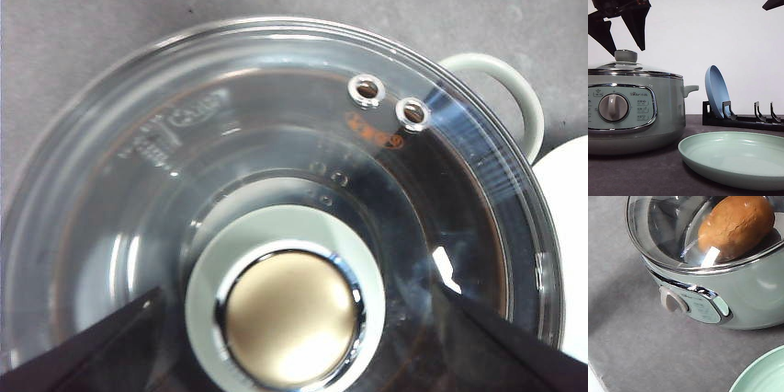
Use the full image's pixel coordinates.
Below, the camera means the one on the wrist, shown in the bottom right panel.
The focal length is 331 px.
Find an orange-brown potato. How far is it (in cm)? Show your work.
Pixel: (735, 224)
Opposite edges: (714, 246), (763, 197)
Apparent size = √((763 − 714)² + (246 − 197)²) = 69 px
Real size ≈ 7.5 cm
Distance from the camera = focal length × real size / apparent size = 331 × 7.5 / 69 = 36.0 cm
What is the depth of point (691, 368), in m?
0.42
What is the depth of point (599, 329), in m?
0.51
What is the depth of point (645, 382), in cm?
43.7
